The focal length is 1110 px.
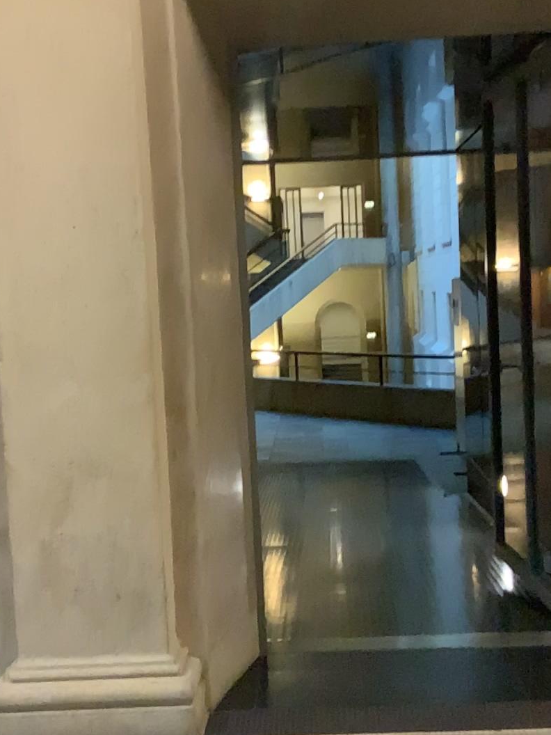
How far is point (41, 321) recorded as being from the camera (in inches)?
151

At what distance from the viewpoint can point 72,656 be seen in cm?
389

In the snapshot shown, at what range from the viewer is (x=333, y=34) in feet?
14.7

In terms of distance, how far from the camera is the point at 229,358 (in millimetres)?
4441

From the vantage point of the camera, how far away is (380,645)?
471 centimetres

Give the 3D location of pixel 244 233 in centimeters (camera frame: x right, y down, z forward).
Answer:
(-12, -55, 453)

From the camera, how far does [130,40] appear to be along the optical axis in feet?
12.3

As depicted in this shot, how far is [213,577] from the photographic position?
168 inches

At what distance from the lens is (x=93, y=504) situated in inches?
152

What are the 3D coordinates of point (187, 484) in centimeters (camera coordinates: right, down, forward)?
(-32, 42, 405)

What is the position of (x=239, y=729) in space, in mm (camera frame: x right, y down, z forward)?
(-123, 1239, 3808)

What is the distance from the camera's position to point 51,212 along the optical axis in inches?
149
